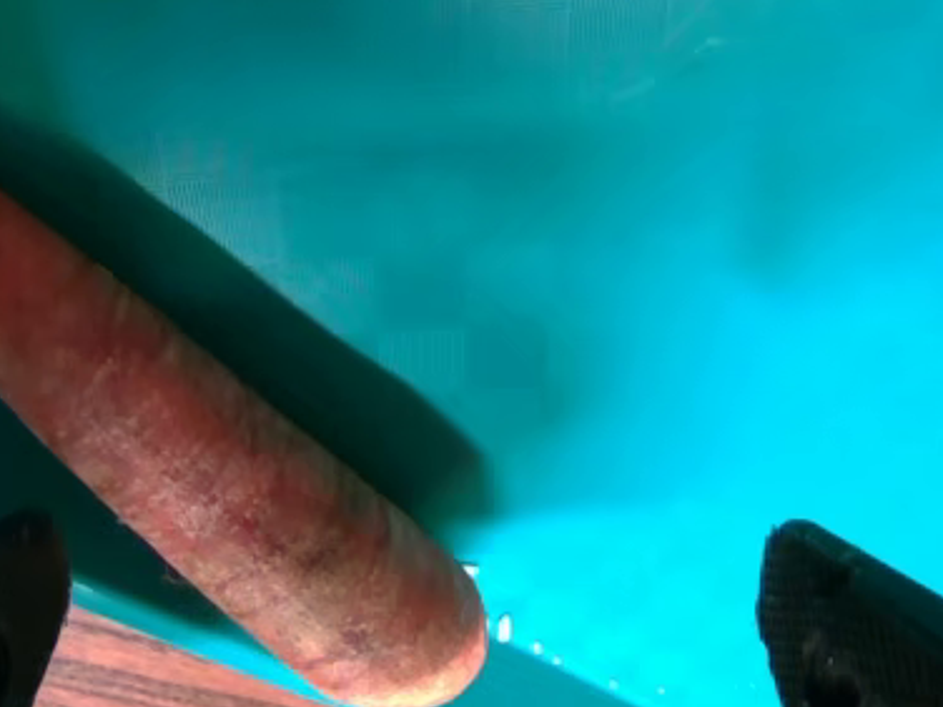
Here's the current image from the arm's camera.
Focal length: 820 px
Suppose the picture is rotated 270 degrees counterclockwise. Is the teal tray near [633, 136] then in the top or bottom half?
bottom
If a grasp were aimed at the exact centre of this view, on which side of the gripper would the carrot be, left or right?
left
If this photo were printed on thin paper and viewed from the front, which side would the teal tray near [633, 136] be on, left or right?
right
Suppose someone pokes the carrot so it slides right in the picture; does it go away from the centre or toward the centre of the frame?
toward the centre
